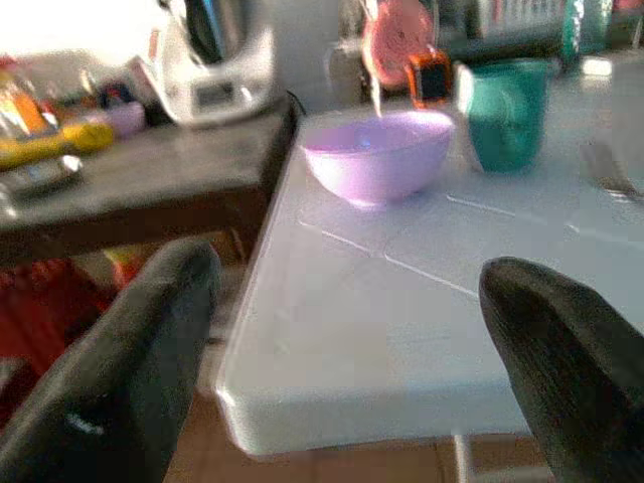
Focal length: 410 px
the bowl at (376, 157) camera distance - 32.1 centimeters
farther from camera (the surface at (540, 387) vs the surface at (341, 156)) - the surface at (341, 156)
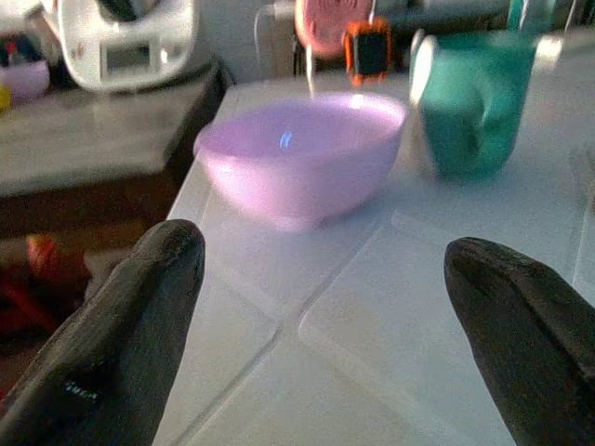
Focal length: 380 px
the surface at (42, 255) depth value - 103.9 centimeters
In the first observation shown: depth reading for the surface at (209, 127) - 91.4 centimeters
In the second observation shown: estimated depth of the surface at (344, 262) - 22.1 centimeters
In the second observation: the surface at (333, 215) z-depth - 23.8 centimeters
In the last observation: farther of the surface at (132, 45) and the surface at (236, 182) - the surface at (132, 45)
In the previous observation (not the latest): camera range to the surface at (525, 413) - 8.2 centimeters
